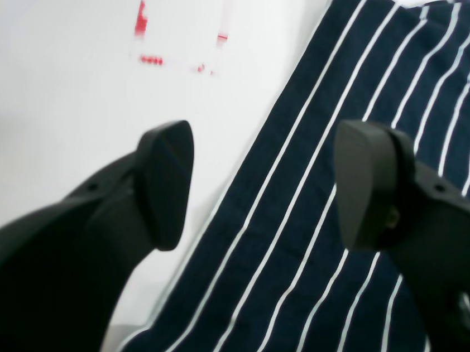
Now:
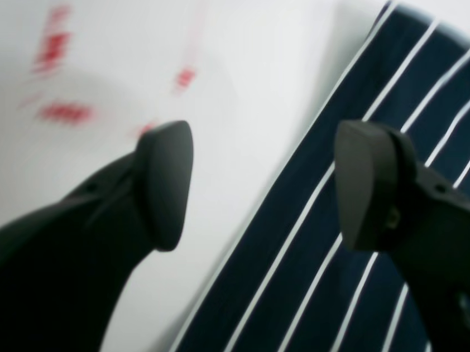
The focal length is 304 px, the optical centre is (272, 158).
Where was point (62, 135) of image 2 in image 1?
[159, 64]
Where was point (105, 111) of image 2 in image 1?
[183, 50]
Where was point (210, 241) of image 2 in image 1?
[252, 125]
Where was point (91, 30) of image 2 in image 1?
[172, 3]
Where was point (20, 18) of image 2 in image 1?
out of view
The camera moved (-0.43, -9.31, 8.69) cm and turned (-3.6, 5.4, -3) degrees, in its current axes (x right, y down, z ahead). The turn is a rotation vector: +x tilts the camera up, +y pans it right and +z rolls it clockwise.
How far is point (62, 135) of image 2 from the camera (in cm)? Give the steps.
Match in image 1: (159, 64)
Lens distortion: small
With the camera's turn undone = (159, 64) rotated by (3.6, -5.4, 3) degrees = (128, 31)
Disparity in y = 31 - 135 = -104 px
Pixels from centre = 31 - 158 = -127 px
Depth = (focal length * move down - pixels from centre * move ahead) / disparity = (304 * (-9.31) - (-127) * 8.69) / (-104) = (-2830.24 - (-1103.63)) / (-104) = -1726.61 / (-104) = 16.6 cm
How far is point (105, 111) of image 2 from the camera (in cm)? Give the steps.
Match in image 1: (183, 50)
Lens distortion: small
With the camera's turn undone = (183, 50) rotated by (3.6, -5.4, 3) degrees = (155, 18)
Disparity in y = 18 - 111 = -93 px
Pixels from centre = 18 - 158 = -140 px
Depth = (focal length * move down - pixels from centre * move ahead) / disparity = (304 * (-9.31) - (-140) * 8.69) / (-93) = (-2830.24 - (-1216.6)) / (-93) = -1613.64 / (-93) = 17.4 cm
